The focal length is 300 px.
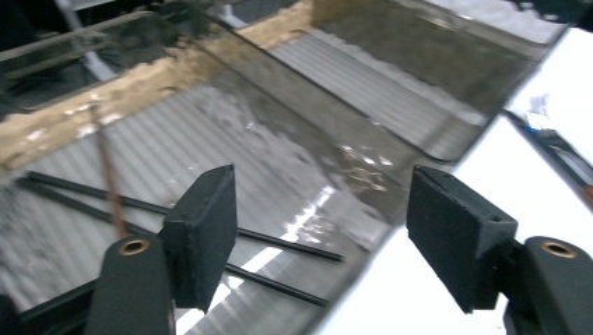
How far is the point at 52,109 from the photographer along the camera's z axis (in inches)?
9.63

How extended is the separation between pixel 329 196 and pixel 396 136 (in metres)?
0.062

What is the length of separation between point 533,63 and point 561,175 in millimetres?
99

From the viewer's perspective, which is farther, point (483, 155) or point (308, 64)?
point (308, 64)

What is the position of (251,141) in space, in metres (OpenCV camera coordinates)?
(-0.037, -0.021, 0.246)

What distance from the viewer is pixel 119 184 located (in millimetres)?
231

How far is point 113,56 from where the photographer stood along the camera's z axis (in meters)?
0.255

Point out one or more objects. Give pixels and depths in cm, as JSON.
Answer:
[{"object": "thin brown stick", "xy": [108, 173], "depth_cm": 23.7}]

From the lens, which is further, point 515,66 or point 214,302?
point 515,66

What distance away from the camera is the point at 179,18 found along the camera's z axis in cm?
26.9

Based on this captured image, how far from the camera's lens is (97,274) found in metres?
0.189

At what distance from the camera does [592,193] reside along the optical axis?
0.793 feet

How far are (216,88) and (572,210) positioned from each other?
0.988 feet

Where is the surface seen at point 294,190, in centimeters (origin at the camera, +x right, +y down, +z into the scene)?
(-0.2, 1.8, 23.5)

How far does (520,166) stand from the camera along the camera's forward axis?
26.7 cm

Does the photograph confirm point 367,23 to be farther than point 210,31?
Yes

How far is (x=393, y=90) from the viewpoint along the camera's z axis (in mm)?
325

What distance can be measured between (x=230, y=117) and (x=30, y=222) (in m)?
0.153
